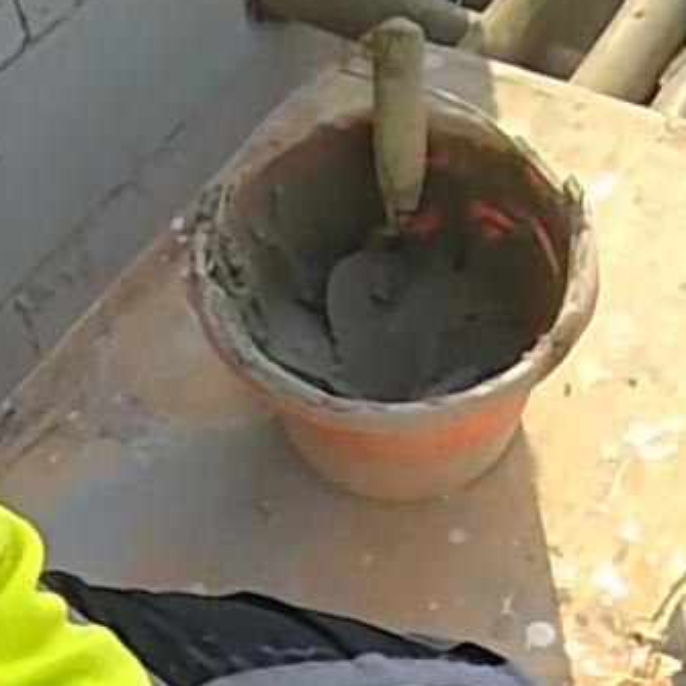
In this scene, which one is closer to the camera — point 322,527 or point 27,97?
point 322,527

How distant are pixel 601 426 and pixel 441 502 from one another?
12.6 cm

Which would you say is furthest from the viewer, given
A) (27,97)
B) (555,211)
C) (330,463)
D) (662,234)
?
(27,97)

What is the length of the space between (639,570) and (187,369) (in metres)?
0.361

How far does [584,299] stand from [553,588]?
0.619ft

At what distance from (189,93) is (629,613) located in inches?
30.82

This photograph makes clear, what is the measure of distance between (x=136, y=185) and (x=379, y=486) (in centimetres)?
55.6

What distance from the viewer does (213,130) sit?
1329mm

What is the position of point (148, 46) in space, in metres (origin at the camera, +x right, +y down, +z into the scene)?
(-0.189, -0.288, 1.192)

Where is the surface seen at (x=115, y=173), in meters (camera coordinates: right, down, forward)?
(-0.221, -0.165, 1.184)

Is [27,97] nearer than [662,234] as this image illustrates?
No

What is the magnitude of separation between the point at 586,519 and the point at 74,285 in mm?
643

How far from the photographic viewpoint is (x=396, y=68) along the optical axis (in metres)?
0.781

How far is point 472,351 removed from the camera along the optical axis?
0.821m

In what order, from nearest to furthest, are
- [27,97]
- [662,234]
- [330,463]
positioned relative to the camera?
1. [330,463]
2. [662,234]
3. [27,97]

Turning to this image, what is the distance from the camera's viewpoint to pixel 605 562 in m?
0.745

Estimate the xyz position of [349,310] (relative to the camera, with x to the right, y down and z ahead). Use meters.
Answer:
(0.004, -0.022, 0.824)

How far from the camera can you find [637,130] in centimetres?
100.5

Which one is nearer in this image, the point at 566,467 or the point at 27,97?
the point at 566,467

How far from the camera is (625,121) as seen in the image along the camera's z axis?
1020mm

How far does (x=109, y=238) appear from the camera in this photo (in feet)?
4.011

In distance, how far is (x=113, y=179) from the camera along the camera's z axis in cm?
118.4

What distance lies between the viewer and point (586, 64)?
1151mm
